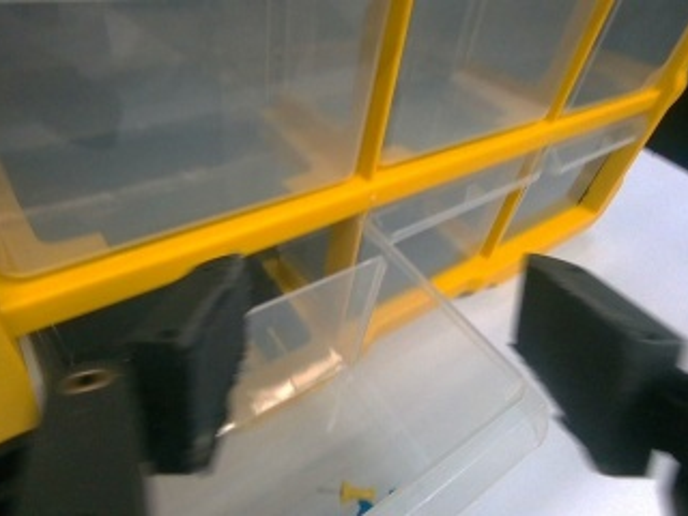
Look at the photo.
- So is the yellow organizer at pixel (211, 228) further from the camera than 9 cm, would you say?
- Yes.
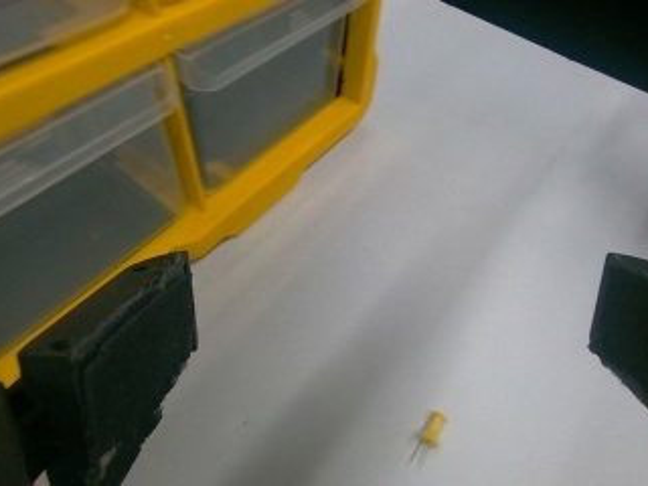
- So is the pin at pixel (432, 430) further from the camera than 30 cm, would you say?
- No.
